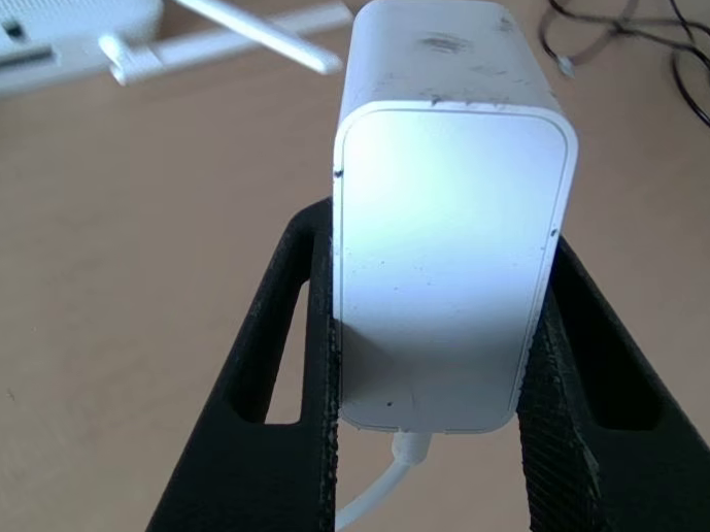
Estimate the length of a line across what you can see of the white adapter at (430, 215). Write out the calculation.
Actual size: about 3.2 cm
Opposite edges: (334, 211), (562, 221)
Size in the image = sqrt((562 - 334)^2 + (221 - 211)^2) = 228 px
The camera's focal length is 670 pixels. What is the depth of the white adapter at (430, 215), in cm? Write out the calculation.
Depth = focal length * actual size / size in the image = 670 * 3.2 / 228 = 9.4 cm
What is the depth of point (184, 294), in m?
0.373
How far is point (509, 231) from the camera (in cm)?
9.4
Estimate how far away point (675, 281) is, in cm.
52.6
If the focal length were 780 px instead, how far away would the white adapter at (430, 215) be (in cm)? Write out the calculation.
Depth = focal length * actual size / size in the image = 780 * 3.2 / 228 = 10.9 cm
